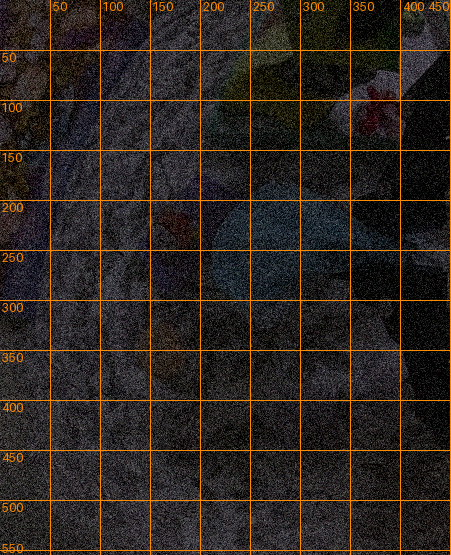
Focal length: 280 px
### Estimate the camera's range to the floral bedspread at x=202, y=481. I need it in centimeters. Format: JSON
{"estimate_cm": 22.0}

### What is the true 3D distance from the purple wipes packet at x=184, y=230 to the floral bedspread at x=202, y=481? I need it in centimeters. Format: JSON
{"estimate_cm": 23.8}

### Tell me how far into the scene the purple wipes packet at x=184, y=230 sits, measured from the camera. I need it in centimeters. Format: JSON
{"estimate_cm": 22.8}

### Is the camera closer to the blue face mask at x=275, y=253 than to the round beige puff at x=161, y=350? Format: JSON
{"estimate": true}

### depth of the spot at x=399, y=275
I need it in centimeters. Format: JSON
{"estimate_cm": 6.9}

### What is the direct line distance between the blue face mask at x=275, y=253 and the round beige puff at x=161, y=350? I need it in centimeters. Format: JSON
{"estimate_cm": 18.2}

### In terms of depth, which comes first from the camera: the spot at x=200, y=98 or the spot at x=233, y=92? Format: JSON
{"estimate": "spot at x=233, y=92"}

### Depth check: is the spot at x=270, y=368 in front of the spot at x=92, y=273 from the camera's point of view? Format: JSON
{"estimate": true}

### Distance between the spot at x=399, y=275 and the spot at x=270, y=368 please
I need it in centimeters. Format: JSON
{"estimate_cm": 15.5}

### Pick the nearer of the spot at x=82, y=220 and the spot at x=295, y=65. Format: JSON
{"estimate": "spot at x=295, y=65"}

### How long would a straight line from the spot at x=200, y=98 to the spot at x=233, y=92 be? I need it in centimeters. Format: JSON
{"estimate_cm": 8.2}

